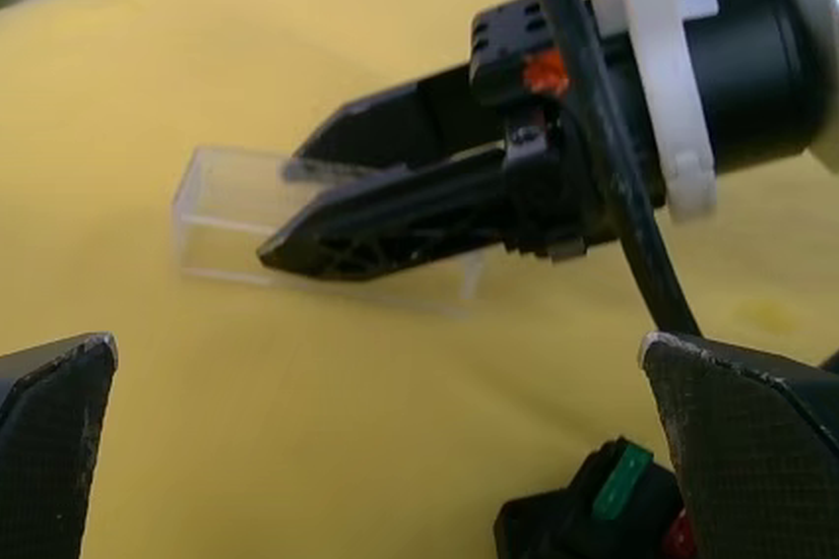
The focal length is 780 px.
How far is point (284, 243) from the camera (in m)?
0.210
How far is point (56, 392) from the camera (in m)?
0.081
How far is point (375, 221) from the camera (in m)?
0.193
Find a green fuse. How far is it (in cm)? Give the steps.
Location: (611, 500)
Edge pixels: (599, 520), (641, 449)
Size in pixels = √((641 - 599)² + (520 - 449)²) = 82 px
True size ≈ 1.6 cm
Distance from the camera = focal length × true size / size in pixels = 780 × 1.6 / 82 = 15.2 cm
